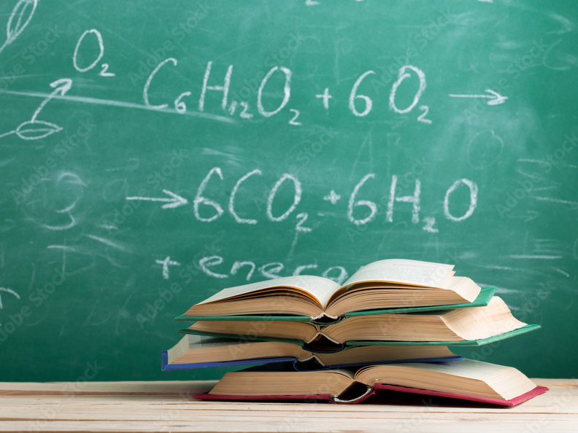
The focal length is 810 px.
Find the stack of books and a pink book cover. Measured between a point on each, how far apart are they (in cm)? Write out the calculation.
Stack of books: pixel (355, 335), depth ≈ 65.0 cm
Pink book cover: pixel (368, 394), depth ≈ 63.5 cm
Difference across the image ≈ 4.4 cm
Depth difference = 65.0 − 63.5 = 1.5 cm
Straight-line distance = √(difference across the image² + depth difference²) = √(4.4² + 1.5²) = 4.6 cm
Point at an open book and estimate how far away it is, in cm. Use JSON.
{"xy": [376, 380], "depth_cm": 63.6}
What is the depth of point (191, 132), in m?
0.95
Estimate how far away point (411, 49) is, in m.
0.95
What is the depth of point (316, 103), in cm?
95.3
